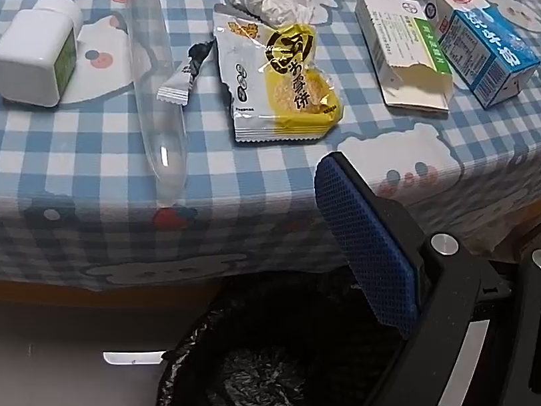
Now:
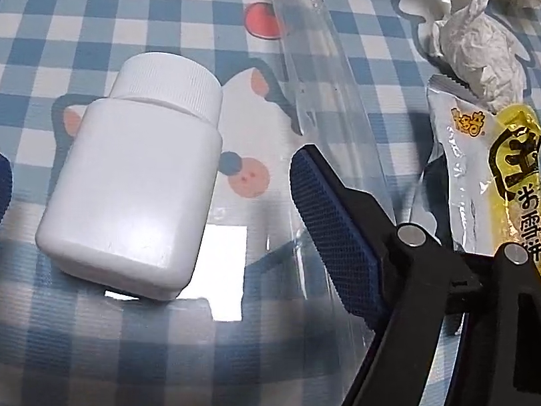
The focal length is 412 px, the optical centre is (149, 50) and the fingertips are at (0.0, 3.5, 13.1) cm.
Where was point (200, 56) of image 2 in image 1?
[83, 12]
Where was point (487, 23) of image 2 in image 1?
out of view
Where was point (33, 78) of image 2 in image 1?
out of view
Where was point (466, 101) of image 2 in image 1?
[245, 19]
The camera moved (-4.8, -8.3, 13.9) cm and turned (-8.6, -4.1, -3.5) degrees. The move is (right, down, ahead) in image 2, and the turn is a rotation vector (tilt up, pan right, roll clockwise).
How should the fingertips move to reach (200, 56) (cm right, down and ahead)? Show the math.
In image 1: (83, 12)
Lens distortion: small
Without the rotation = (83, 12) rotated by (8.6, 4.1, 3.5) degrees = (116, -54)
Disparity in y = -54 - 56 = -110 px
Pixels from centre = -54 - 50 = -104 px
Depth = (focal length * move down - pixels from centre * move ahead) / disparity = (412 * (-8.3) - (-104) * 13.9) / (-110) = (-3419.6 - (-1445.6)) / (-110) = -1974 / (-110) = 17.9 cm
Right of the camera = (x - centre x) * depth / focal length = (200 - 149) * 17.9 / 412 = 2.2 cm
Down from the camera = (y - centre y) * depth / focal length = (56 - 50) * 17.9 / 412 = 0.3 cm
From the fingertips = (right, down, depth) - fingertips = (2.2, 0.3, 17.9) - (0.0, 3.5, 13.1) = (2.2, -3.2, 4.8) cm
Would closing now pinch that exact spot? no
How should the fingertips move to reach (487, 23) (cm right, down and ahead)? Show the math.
In image 1: out of view, so can't triangulate
Depth ≈ 16.5 cm
Right of the camera ≈ 18.1 cm
Down from the camera ≈ -1.4 cm
From the fingertips = (right, down, depth) - fingertips = (18.1, -1.4, 16.5) - (0.0, 3.5, 13.1) = (18.1, -4.9, 3.4) cm
Would closing now pinch that exact spot? no
